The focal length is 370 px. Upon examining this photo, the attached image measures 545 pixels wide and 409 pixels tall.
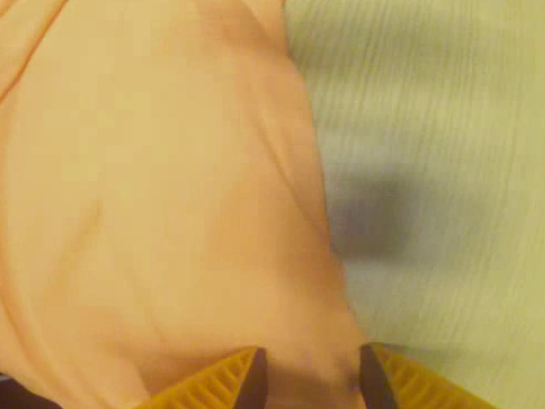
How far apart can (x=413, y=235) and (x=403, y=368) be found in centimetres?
5.4

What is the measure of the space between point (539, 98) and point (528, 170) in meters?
0.04

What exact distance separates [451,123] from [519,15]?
8.3 cm

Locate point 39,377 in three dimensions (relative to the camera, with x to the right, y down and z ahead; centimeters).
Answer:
(-12.5, 10.1, 13.7)

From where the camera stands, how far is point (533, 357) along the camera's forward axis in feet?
0.35

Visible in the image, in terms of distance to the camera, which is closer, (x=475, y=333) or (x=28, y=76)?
(x=475, y=333)

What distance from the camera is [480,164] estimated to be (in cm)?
11.6

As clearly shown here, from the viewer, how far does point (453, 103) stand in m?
0.12

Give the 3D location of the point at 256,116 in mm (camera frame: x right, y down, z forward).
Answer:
(-6, -35, 124)

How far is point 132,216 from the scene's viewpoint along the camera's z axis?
0.13m

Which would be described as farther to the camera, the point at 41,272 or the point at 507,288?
the point at 41,272

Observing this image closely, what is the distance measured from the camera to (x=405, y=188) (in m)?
0.12

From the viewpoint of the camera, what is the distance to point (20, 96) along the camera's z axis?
134 millimetres

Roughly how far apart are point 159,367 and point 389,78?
0.16 meters

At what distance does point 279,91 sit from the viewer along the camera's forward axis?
12.5 cm

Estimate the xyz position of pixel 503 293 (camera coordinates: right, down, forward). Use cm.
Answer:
(8.6, 3.9, 11.1)

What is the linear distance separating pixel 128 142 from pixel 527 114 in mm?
159

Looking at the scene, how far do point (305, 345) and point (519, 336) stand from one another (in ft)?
0.28

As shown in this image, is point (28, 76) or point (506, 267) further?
point (28, 76)

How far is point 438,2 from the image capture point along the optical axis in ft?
0.40

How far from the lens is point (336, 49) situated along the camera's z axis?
0.12 meters
